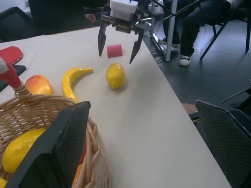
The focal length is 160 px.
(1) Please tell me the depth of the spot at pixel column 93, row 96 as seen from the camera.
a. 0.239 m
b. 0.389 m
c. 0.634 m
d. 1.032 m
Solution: b
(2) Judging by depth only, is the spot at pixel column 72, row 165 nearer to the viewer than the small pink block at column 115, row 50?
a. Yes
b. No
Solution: a
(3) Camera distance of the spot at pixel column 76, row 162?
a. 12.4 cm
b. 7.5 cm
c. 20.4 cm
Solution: b
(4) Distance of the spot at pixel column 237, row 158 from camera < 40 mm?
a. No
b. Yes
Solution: a
